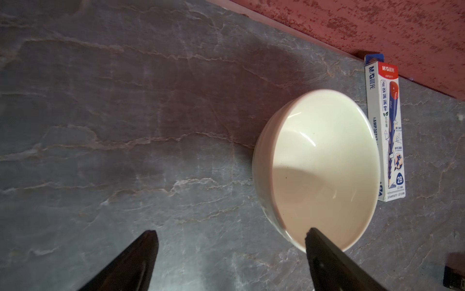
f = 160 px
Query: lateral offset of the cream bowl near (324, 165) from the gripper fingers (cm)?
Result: Right: 9.6cm.
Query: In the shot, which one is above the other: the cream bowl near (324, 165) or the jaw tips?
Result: The cream bowl near (324, 165).
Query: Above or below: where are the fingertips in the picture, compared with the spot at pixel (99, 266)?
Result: Above.
